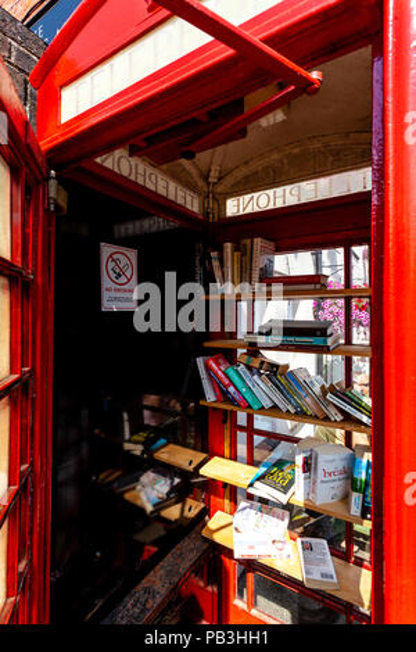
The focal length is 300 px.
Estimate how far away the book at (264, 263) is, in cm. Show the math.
Edges: (260, 237), (258, 282)
Physical size ≈ 29.1 cm
Size in the image = √((260 - 258)² + (282 - 237)²) = 45 px
Depth = focal length · physical size / size in the image = 300 · 29.1 / 45 = 194.0 cm
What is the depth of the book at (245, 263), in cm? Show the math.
Edges: (245, 238), (245, 282)
Physical size ≈ 28.7 cm
Size in the image = 282 - 238 = 44 px
Depth = focal length · physical size / size in the image = 300 · 28.7 / 44 = 195.7 cm
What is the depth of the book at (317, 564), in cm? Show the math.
Edges: (314, 538), (321, 589)
Physical size ≈ 31.0 cm
Size in the image = √((321 - 314)² + (589 - 538)²) = 51 px
Depth = focal length · physical size / size in the image = 300 · 31.0 / 51 = 182.4 cm
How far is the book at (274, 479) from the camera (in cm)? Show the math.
Edges: (249, 487), (294, 487)
Physical size ≈ 27.3 cm
Size in the image = 294 - 249 = 45 px
Depth = focal length · physical size / size in the image = 300 · 27.3 / 45 = 182.0 cm
